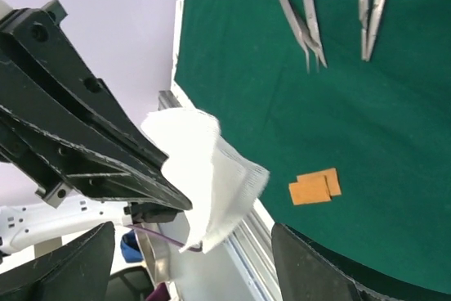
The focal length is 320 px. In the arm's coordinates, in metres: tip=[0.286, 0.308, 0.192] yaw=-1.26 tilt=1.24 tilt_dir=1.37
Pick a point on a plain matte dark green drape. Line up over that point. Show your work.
Plain matte dark green drape: pixel (372, 120)
Going straight down, the gripper lands at: (206, 225)
Offset right in the picture ≈ -0.061 m (measured in the arm's xy plane; from this camera angle, the point appears right of the landing spot)
Offset up in the picture ≈ 0.027 m
Picture right, in the arm's axes = (cos(yaw), sin(yaw)) = (cos(-1.26), sin(-1.26)) = (0.306, -0.952)
Picture up, in the arm's axes = (-sin(yaw), cos(yaw)) = (0.952, 0.306)
Move = offset right × picture right + offset up × picture up = -0.061 × (0.306, -0.952) + 0.027 × (0.952, 0.306) = (0.007, 0.066) m
Goal = tip + move = (0.286, 0.308) + (0.007, 0.066) = (0.293, 0.374) m
Distance to move = √(0.007² + 0.066²) = 0.066 m
Lined up to begin with (within 0.02 m)? 0.066 ≥ 0.02, so no
